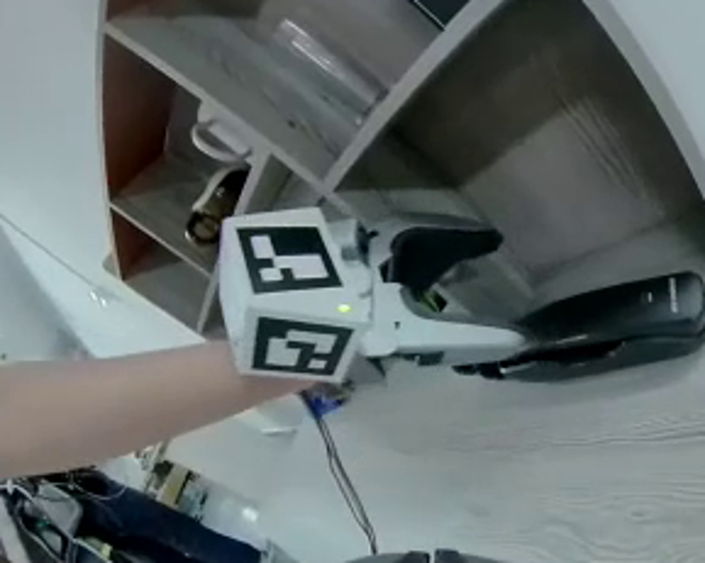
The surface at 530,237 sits 16.6 inches from the camera.
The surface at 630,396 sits 8.9 inches from the camera.
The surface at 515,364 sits 12.4 inches from the camera.
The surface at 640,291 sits 8.9 inches from the camera.
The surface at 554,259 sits 16.6 inches from the camera.
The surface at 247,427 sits 60.5 inches from the camera.
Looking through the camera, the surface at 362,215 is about 14.1 inches away.
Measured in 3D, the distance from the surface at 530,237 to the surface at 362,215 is 8.4 inches.
